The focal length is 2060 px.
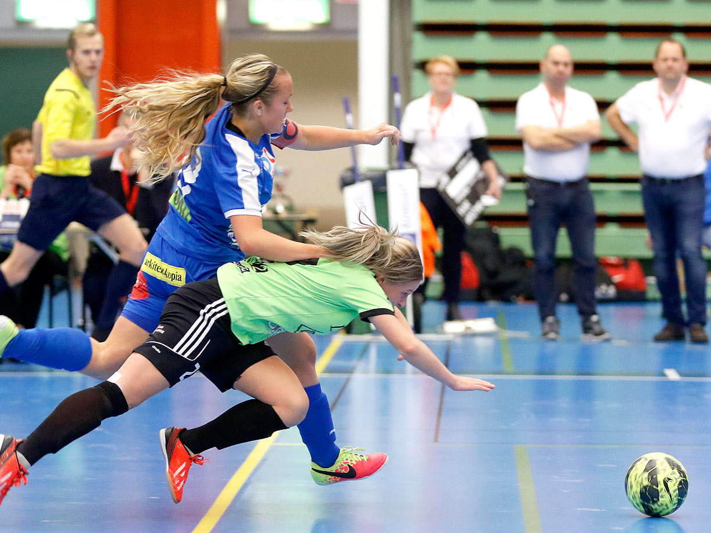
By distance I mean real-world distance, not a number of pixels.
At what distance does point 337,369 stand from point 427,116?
405 centimetres

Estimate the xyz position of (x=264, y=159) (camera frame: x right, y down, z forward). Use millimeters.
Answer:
(-309, -366, 7007)

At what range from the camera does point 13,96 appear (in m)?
31.7

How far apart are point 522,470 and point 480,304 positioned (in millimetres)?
12593

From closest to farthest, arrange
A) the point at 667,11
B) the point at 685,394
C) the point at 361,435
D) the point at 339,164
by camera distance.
1. the point at 361,435
2. the point at 685,394
3. the point at 667,11
4. the point at 339,164

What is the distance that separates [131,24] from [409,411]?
55.5 feet

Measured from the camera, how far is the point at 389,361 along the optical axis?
1369 cm

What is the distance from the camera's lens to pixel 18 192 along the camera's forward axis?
14.9 m

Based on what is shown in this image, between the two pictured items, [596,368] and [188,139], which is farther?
[596,368]

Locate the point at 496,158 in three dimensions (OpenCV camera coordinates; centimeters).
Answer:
(153, -117, 2229)

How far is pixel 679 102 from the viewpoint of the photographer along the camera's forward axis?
15.1 meters

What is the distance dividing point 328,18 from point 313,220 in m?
15.2

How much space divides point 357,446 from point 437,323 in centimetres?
872

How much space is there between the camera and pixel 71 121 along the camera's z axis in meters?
11.9

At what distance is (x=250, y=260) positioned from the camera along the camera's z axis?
7027 millimetres

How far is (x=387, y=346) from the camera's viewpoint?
15092mm

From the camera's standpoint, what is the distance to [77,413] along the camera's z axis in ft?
21.1

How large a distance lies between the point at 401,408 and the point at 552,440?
1.62m

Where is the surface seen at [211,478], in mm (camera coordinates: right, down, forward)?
(-546, 807, 7830)

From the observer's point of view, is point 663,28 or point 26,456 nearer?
point 26,456

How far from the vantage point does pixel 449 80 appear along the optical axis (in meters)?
16.5

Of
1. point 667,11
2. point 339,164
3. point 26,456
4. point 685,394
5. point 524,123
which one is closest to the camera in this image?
point 26,456

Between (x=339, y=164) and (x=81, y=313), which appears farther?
(x=339, y=164)
